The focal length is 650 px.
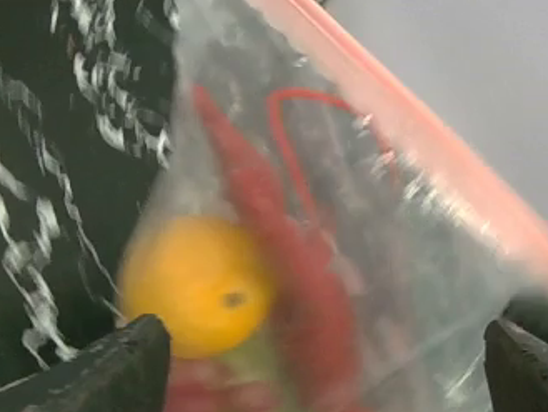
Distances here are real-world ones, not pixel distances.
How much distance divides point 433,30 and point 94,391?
624 millimetres

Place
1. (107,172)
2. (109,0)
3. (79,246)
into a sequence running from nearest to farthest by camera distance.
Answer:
(79,246) → (107,172) → (109,0)

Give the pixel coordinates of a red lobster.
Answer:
(312, 322)

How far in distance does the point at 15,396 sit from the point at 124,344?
0.030m

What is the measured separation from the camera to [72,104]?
1.636 ft

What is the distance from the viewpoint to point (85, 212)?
461mm

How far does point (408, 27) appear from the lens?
0.680 meters

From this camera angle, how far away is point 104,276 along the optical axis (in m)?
0.446

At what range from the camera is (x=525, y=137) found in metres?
0.617

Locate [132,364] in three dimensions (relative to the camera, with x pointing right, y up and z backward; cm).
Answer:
(-2.6, -2.9, -11.9)

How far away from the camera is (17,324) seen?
1.325 ft

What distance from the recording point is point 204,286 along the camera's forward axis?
0.278 meters

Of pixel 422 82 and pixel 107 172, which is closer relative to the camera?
pixel 107 172

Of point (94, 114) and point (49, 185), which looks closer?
point (49, 185)

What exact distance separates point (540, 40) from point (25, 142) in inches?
17.41

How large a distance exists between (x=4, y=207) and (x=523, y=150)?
46.1 cm

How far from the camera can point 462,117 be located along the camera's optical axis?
2.173ft

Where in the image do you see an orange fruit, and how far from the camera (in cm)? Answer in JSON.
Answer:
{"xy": [199, 286], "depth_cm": 27.7}

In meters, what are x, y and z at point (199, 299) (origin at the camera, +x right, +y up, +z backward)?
(-0.031, -0.040, -0.277)
